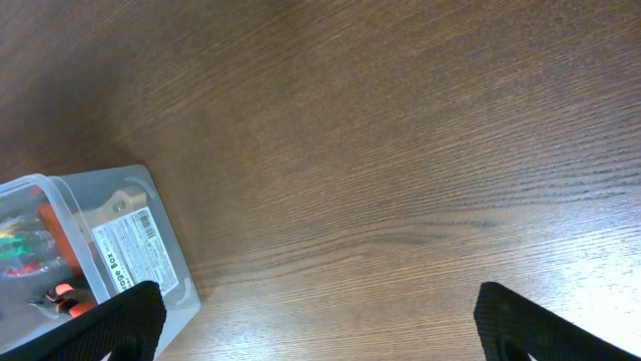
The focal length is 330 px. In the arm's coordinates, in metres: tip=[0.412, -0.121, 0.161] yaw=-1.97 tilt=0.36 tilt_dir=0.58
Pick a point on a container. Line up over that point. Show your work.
Container: pixel (87, 235)
Spot straight below the gripper: (383, 177)
Gap right in the picture ≈ -0.207 m
Gap up in the picture ≈ -0.042 m
Picture right, in the arm's axes = (cos(yaw), sin(yaw)) = (cos(-1.97), sin(-1.97)) = (-0.389, -0.921)
Picture up, in the arm's axes = (-sin(yaw), cos(yaw)) = (0.921, -0.389)
Move = gap right · picture right + gap up · picture up = -0.207 · (-0.389, -0.921) + (-0.042) · (0.921, -0.389) = (0.042, 0.207) m
New position = tip + move = (0.412, -0.121) + (0.042, 0.207) = (0.454, 0.086) m
Length of the move = √(0.042² + 0.207²) = 0.211 m
Lined up already (within 0.02 m)? 0.211 ≥ 0.02, so no
